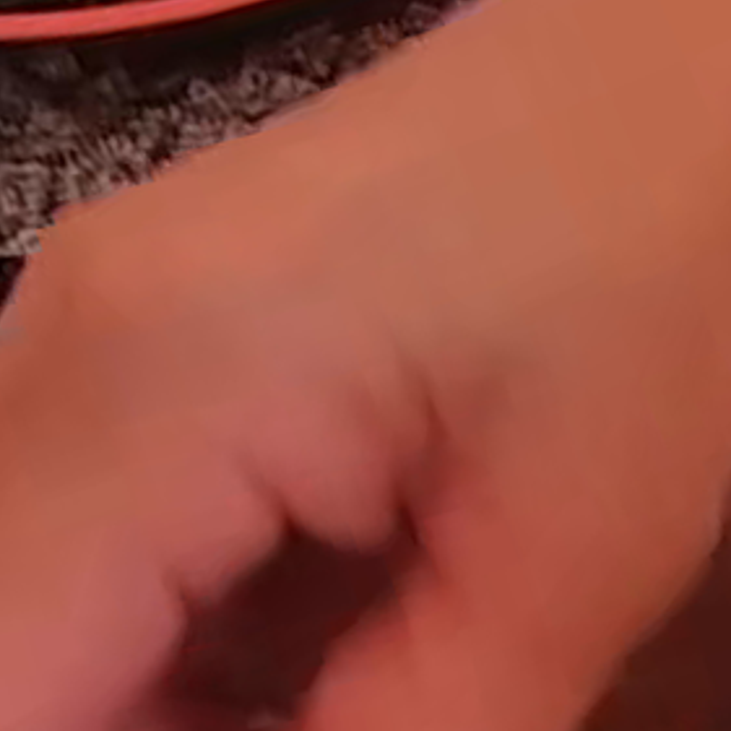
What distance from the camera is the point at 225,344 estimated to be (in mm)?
161

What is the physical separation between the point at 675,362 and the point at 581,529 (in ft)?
0.062

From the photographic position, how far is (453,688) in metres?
0.167

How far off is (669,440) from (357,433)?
0.031 meters

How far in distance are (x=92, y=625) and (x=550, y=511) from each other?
44 mm

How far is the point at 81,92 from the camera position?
37.2cm

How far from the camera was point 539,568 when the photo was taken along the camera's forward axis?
0.547 ft

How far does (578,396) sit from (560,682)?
1.07 inches

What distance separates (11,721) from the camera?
0.164 m

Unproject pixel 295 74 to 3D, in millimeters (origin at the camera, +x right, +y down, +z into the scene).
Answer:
(-15, -61, 365)

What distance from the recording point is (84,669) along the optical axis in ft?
0.537

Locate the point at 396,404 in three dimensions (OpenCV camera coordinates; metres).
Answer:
(0.003, 0.004, 0.164)

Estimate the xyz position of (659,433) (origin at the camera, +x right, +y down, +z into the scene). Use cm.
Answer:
(2.9, 0.7, 17.0)

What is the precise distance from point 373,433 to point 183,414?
0.70 inches

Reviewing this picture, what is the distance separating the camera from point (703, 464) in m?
0.172

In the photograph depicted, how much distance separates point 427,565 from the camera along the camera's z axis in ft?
0.568

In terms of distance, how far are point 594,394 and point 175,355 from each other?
40 mm

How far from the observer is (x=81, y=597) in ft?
0.530

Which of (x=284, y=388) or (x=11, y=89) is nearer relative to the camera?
(x=284, y=388)
